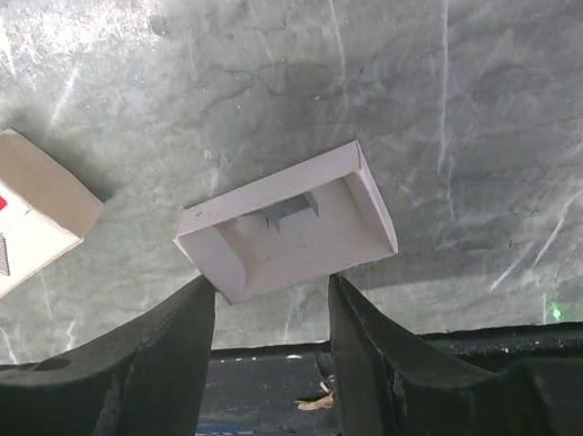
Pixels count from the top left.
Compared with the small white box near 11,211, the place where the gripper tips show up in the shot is lower.
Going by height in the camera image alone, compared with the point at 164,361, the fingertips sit higher.
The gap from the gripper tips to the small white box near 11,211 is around 0.078 m.
